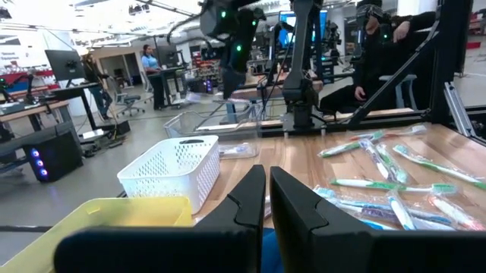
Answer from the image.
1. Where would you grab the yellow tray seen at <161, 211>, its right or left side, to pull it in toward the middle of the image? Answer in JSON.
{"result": "right"}
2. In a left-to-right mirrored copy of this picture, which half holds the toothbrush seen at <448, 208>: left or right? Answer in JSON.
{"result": "left"}
